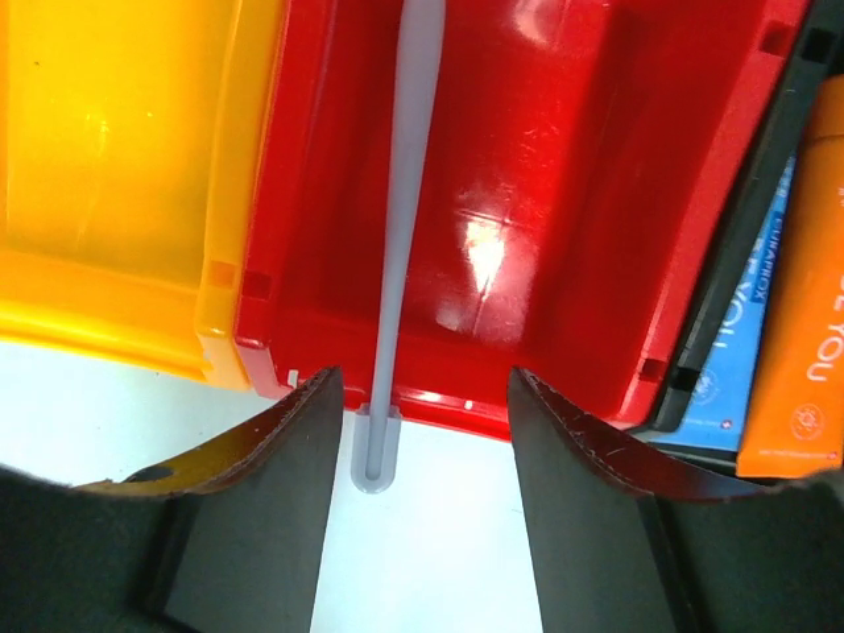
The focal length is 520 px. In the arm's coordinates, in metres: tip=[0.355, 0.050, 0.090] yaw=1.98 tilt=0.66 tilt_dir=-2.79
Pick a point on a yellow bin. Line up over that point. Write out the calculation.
Yellow bin: at (133, 99)
Spot straight below the gripper: (417, 322)
Offset right in the image ≈ -0.105 m
Offset up in the image ≈ 0.087 m
Image right, in the arm's axes = (cos(yaw), sin(yaw)) = (cos(1.98), sin(1.98)) = (-0.398, 0.917)
Image up, in the arm's axes = (-sin(yaw), cos(yaw)) = (-0.917, -0.398)
Move = offset right × image right + offset up × image up = -0.105 × (-0.398, 0.917) + 0.087 × (-0.917, -0.398) = (-0.038, -0.131) m
New position = tip + move = (0.355, 0.050) + (-0.038, -0.131) = (0.317, -0.081) m
Distance to move = √((-0.038)² + (-0.131)²) = 0.136 m
Already lined up (within 0.02 m)? 0.136 ≥ 0.02, so no
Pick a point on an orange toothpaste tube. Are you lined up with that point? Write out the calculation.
Orange toothpaste tube: at (795, 422)
Spot straight below the gripper: (417, 322)
Offset right in the image ≈ 0.140 m
Offset up in the image ≈ -0.031 m
Image right, in the arm's axes = (cos(yaw), sin(yaw)) = (cos(1.98), sin(1.98)) = (-0.398, 0.917)
Image up, in the arm's axes = (-sin(yaw), cos(yaw)) = (-0.917, -0.398)
Move = offset right × image right + offset up × image up = 0.140 × (-0.398, 0.917) + (-0.031) × (-0.917, -0.398) = (-0.027, 0.141) m
New position = tip + move = (0.355, 0.050) + (-0.027, 0.141) = (0.328, 0.191) m
Distance to move = √((-0.027)² + 0.141²) = 0.144 m
Lined up (within 0.02 m)? 0.144 ≥ 0.02, so no
